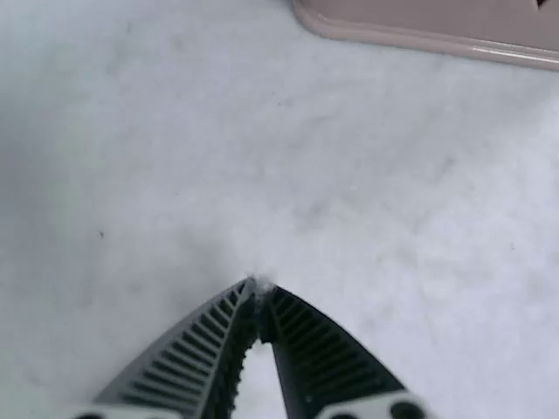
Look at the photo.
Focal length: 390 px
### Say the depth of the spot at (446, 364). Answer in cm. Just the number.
13.3

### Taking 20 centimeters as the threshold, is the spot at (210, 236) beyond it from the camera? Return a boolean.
false

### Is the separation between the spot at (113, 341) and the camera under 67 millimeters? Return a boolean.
false

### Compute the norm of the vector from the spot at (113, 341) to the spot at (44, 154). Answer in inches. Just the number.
2.7

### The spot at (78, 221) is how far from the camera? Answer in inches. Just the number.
5.3

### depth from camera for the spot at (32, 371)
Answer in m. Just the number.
0.125

